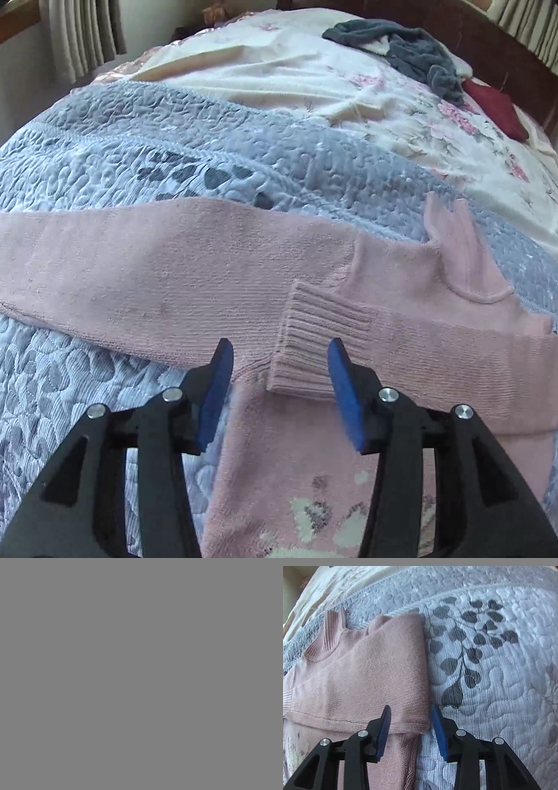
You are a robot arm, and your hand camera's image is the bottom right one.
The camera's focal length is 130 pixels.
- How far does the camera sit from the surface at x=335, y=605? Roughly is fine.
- 12 inches
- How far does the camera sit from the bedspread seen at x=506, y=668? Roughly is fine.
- 5 inches
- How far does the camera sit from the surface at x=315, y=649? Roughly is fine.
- 10 inches
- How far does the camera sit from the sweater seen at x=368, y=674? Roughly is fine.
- 7 inches
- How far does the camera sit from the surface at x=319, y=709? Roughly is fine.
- 8 inches
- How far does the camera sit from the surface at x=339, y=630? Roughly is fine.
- 10 inches
